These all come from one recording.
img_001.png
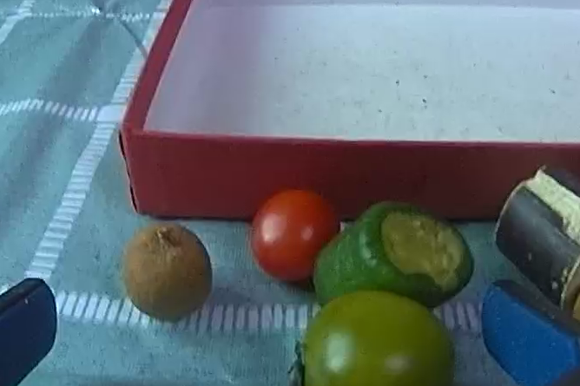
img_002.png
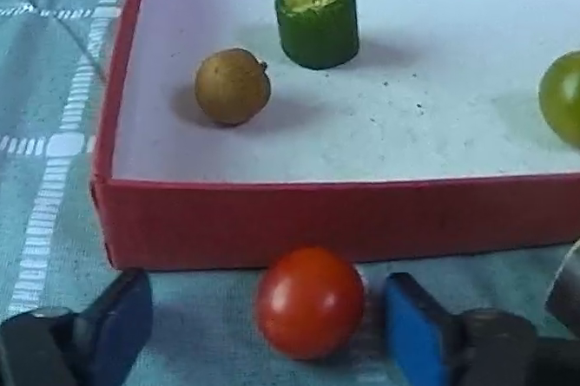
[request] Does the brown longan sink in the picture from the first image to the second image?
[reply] no
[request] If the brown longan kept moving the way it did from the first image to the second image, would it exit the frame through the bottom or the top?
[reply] the top
